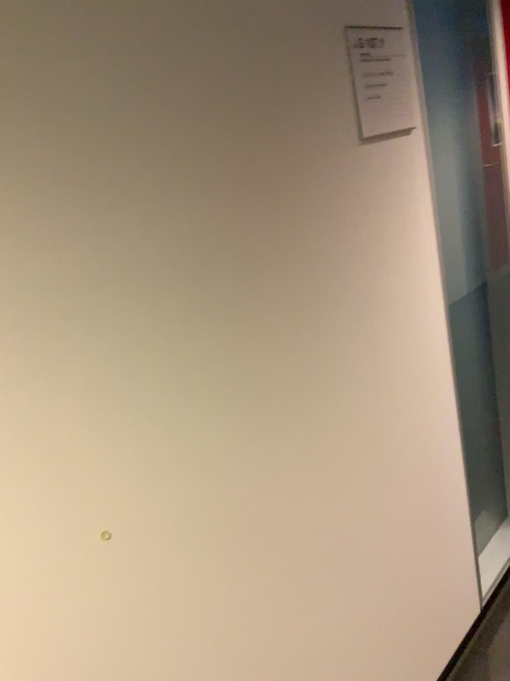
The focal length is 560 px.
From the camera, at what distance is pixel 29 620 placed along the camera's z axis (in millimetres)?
715

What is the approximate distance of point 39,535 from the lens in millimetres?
719

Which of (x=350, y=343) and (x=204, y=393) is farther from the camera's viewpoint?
(x=350, y=343)

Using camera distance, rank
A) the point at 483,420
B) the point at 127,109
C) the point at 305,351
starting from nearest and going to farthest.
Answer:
the point at 127,109 < the point at 305,351 < the point at 483,420

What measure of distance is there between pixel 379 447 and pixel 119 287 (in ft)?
2.49

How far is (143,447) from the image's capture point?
0.83m

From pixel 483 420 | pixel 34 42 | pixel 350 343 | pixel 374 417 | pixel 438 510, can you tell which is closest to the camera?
pixel 34 42

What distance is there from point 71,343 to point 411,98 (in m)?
1.00

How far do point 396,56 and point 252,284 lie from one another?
665 millimetres

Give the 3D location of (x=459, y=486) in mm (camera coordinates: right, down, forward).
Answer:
(580, 433, 1592)

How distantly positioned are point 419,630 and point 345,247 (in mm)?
1036

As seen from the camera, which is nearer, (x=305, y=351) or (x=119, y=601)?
(x=119, y=601)

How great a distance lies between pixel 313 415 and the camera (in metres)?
1.11

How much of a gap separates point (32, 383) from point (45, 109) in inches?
13.4

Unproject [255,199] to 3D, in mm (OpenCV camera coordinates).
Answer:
(2, -227, 962)

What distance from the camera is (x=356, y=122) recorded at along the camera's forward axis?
3.80 feet

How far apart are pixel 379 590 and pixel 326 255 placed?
80 cm

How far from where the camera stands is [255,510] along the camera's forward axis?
100 cm

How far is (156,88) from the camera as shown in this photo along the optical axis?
81cm

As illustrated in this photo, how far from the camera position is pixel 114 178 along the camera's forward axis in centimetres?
77

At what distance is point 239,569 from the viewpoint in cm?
98

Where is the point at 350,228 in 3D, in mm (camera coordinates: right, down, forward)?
(200, -215, 1165)

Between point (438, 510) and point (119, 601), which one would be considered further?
point (438, 510)
